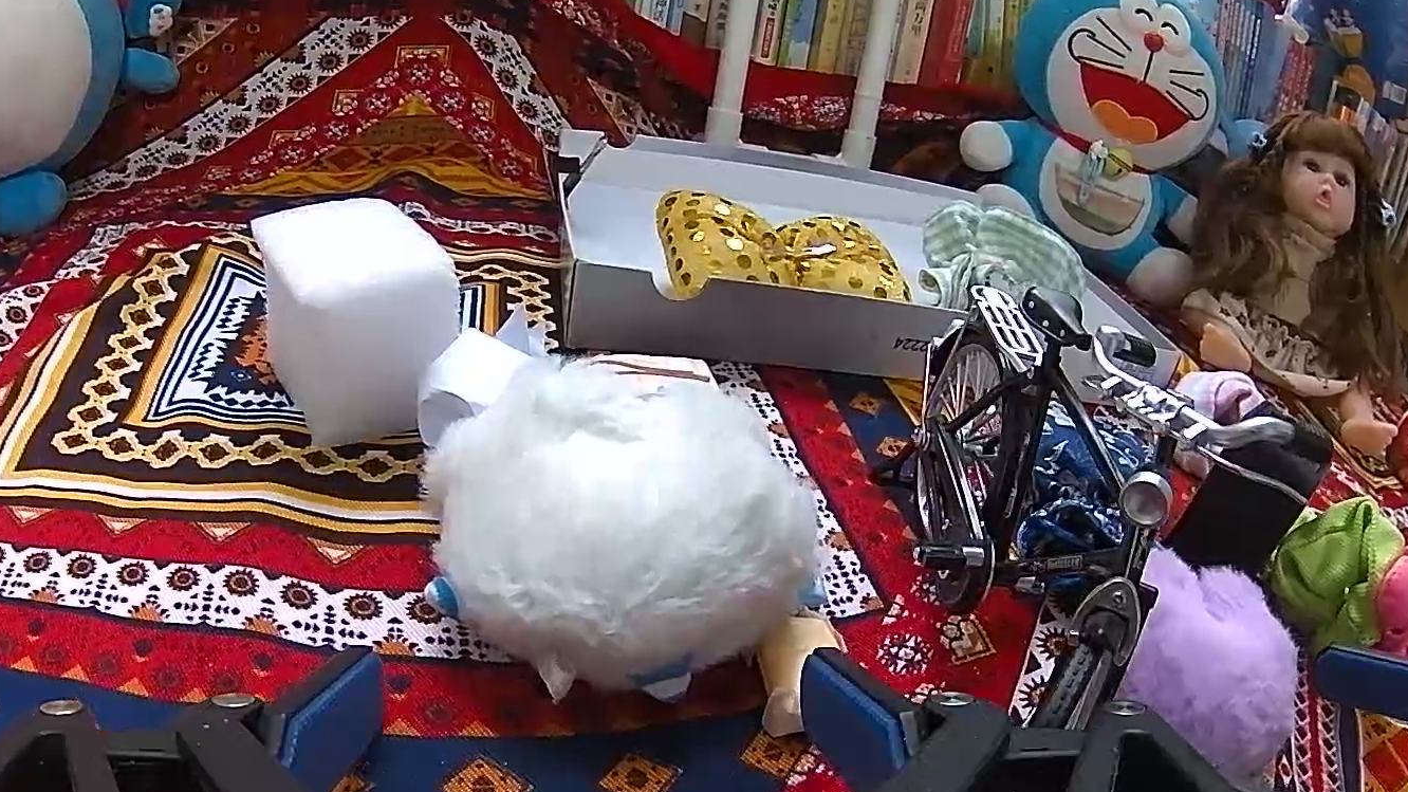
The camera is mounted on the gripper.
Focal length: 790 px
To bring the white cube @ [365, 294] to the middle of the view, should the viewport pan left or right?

left

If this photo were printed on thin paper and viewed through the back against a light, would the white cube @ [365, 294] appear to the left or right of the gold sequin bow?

right

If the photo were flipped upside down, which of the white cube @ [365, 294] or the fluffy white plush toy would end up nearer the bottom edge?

the white cube

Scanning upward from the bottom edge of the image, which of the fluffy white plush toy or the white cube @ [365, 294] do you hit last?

the white cube

